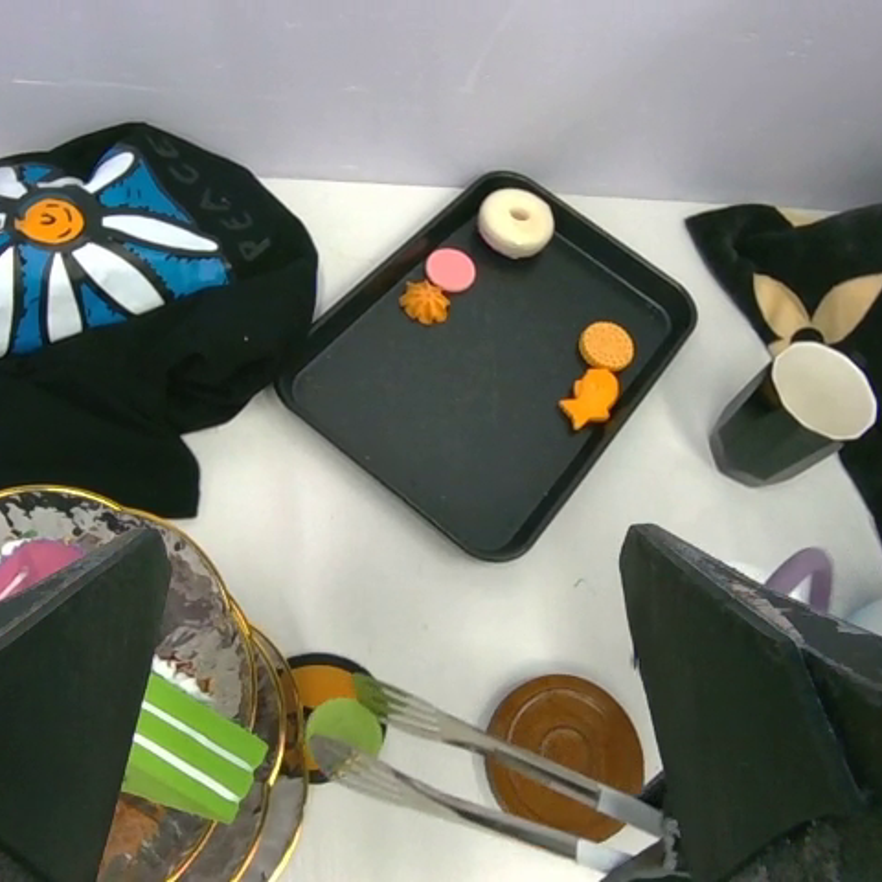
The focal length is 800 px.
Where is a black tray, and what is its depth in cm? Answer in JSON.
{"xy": [432, 399], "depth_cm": 64.4}
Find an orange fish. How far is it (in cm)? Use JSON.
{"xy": [594, 399], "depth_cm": 66.2}
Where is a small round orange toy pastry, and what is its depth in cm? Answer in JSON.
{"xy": [605, 339], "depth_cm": 69.3}
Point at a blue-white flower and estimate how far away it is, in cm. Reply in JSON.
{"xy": [52, 252], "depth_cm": 53.2}
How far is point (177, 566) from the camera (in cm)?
30.9
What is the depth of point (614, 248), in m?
0.733
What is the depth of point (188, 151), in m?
0.642
